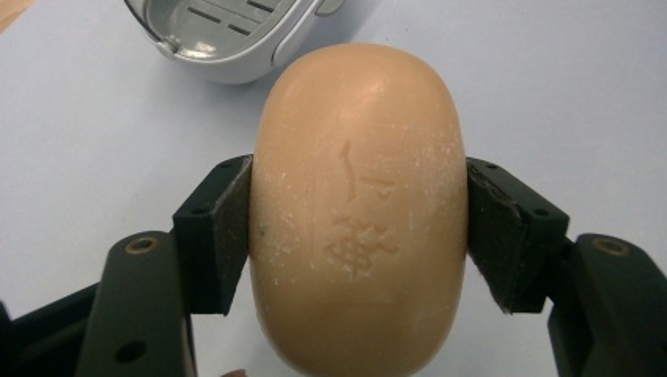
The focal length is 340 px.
<question>camera distance: the spot at [129, 63] less than the dish near [227, 36]?</question>
<answer>nope</answer>
<question>camera distance: the spot at [549, 49] less than the spot at [361, 292]?</question>
<answer>nope</answer>
<question>camera distance: the spot at [463, 230] less than the spot at [110, 25]?</question>
<answer>yep</answer>
<question>What distance separates the spot at [519, 74] from the camera?</question>
<answer>Estimated at 20.6 cm.</answer>
